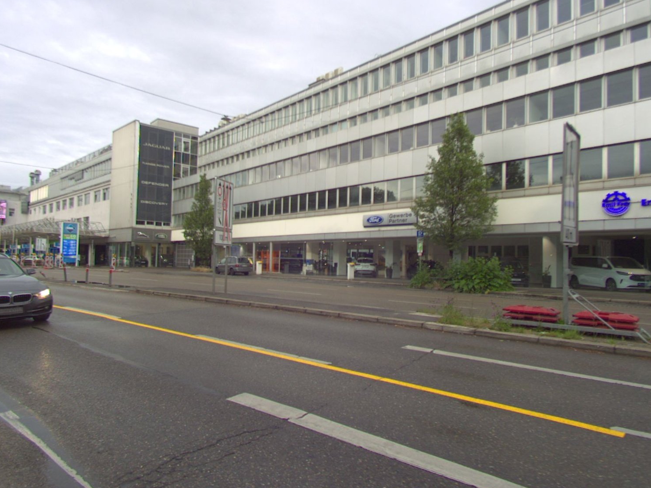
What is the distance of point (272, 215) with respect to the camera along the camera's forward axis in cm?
4872

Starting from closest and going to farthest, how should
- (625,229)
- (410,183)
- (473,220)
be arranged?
(625,229)
(473,220)
(410,183)

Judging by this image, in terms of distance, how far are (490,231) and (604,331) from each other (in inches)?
680

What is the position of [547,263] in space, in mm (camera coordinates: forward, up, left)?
(27535, -1140, -13439)

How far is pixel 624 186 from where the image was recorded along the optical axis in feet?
71.2

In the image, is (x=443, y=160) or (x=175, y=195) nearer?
(x=443, y=160)

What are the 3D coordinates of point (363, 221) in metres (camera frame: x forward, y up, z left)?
(33.61, 1.70, -2.81)

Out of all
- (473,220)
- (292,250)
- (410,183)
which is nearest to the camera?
(473,220)

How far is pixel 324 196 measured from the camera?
130 feet

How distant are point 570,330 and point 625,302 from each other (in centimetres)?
1319

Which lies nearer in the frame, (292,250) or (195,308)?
(195,308)

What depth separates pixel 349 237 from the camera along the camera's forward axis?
114 ft

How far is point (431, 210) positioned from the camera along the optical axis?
79.9 feet

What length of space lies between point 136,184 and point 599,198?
2033 inches

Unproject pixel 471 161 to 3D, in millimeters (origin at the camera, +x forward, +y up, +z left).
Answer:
(24513, 4410, -7952)

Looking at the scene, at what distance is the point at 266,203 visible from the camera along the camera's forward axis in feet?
155

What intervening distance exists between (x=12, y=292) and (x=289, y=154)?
33.7 m

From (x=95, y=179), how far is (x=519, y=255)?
6134 centimetres

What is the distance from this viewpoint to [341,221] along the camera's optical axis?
35309 mm

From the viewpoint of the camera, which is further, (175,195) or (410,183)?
(175,195)

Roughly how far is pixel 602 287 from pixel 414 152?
534 inches

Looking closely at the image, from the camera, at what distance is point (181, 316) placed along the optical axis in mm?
10148

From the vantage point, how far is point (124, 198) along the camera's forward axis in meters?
57.7
